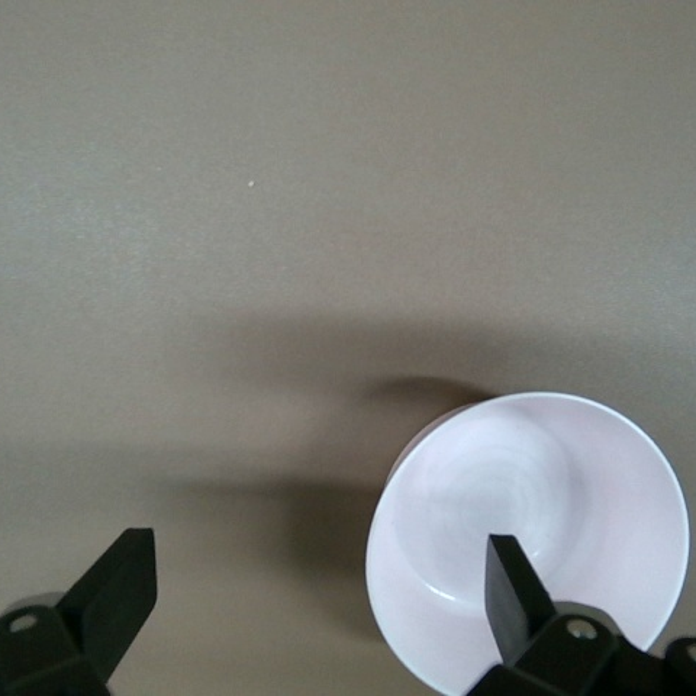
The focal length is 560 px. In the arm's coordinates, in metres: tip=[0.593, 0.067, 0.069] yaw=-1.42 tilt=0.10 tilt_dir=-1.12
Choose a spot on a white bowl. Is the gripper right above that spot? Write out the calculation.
White bowl: at (550, 470)
Spot straight below the gripper: (317, 491)
Gap right in the picture ~ 0.101 m
Gap up in the picture ~ 0.005 m
Picture right, in the arm's axes = (cos(yaw), sin(yaw)) = (cos(-1.42), sin(-1.42)) = (0.150, -0.989)
Picture up, in the arm's axes = (-sin(yaw), cos(yaw)) = (0.989, 0.150)
Move = gap right * picture right + gap up * picture up = 0.101 * (0.150, -0.989) + 0.005 * (0.989, 0.150) = (0.020, -0.099) m
Target = tip + move = (0.593, 0.067) + (0.020, -0.099) = (0.613, -0.032) m
Length of the move = sqrt(0.020**2 + (-0.099)**2) = 0.101 m
Lined up (within 0.02 m)? 0.101 >= 0.02, so no
